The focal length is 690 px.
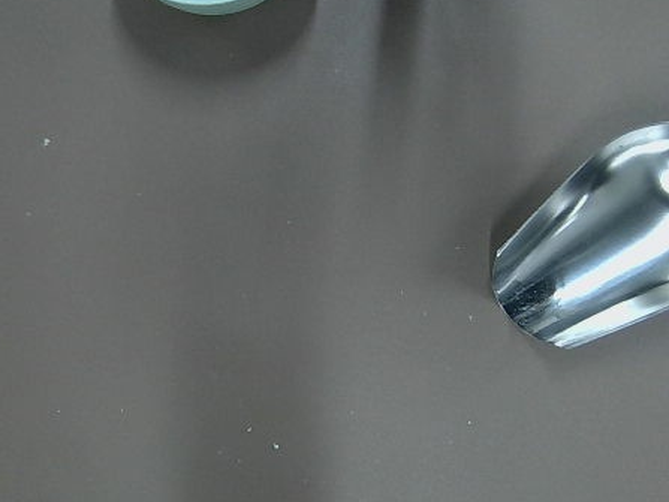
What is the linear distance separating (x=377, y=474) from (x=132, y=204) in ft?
0.753

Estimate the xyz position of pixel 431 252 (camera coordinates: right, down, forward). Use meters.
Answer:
(0.060, 0.001, 0.434)

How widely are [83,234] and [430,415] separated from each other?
0.816 feet

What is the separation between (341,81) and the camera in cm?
44.5

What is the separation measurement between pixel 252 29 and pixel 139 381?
0.239 m

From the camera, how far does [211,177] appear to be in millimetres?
442

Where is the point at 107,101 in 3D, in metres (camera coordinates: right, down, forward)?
(-0.150, -0.099, 0.449)

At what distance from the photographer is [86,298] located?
1.440ft

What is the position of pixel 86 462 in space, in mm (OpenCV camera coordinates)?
(-158, 134, 430)

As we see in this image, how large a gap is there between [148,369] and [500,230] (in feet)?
0.777

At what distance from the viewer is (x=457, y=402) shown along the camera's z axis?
1.398 feet

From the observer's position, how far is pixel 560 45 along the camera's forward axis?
0.441 m

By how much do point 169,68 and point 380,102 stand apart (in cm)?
14.0

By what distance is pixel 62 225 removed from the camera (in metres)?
0.443

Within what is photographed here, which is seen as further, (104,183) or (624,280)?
(104,183)

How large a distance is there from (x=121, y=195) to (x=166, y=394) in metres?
0.132

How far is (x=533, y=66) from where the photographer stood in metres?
0.441

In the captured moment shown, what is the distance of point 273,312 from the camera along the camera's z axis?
0.434 m

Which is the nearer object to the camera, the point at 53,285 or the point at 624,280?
the point at 624,280

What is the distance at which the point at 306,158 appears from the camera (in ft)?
1.448

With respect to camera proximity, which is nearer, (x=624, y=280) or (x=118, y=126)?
(x=624, y=280)
